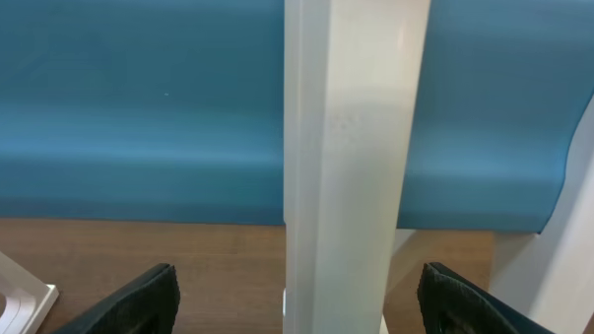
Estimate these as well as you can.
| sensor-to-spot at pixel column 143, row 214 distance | 92 mm. |
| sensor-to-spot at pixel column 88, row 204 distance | 90 mm. |
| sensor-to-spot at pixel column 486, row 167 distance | 92 mm. |
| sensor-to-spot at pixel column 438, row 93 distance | 86 mm. |
